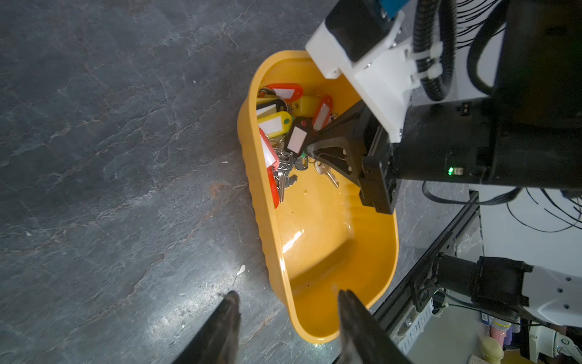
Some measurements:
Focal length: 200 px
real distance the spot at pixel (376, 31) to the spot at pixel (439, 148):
8.8 cm.
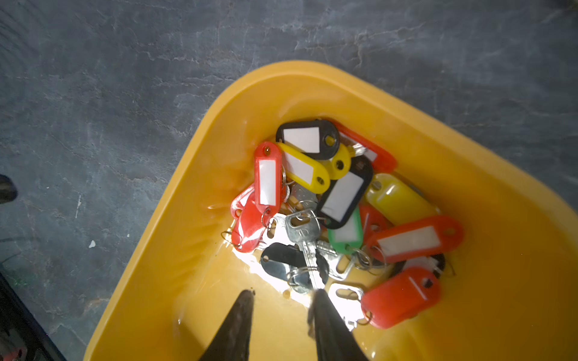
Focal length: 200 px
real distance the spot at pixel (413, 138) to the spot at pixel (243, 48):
14.8 cm.
